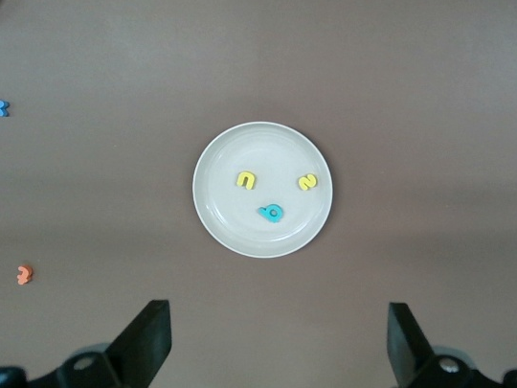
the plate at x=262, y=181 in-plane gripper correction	2 inches left, 0 inches up
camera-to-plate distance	21 inches
